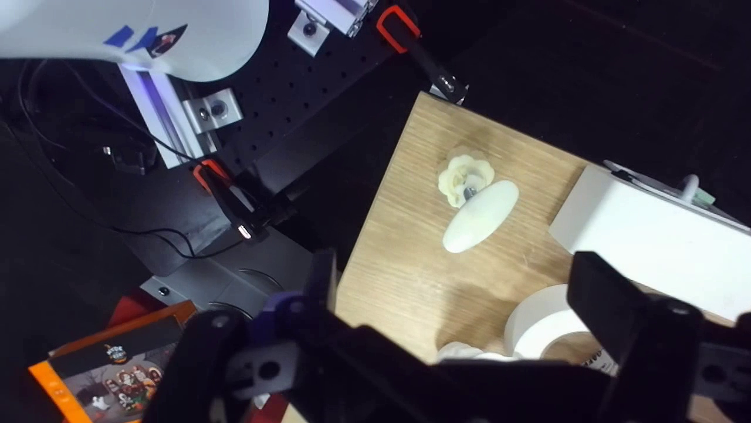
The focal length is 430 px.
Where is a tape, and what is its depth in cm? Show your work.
Position in the image: (531, 314)
Edges: (526, 298), (549, 344)
Size in pixels = √((549 − 526)² + (344 − 298)²) = 51 px
Actual size ≈ 5.5 cm
Depth = focal length × actual size / size in pixels = 430 × 5.5 / 51 = 46.4 cm
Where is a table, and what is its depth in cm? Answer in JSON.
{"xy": [399, 246], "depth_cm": 48.0}
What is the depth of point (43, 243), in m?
1.511
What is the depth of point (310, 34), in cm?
41.5
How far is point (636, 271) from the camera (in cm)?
40.0
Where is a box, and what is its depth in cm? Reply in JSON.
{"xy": [663, 240], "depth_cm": 38.9}
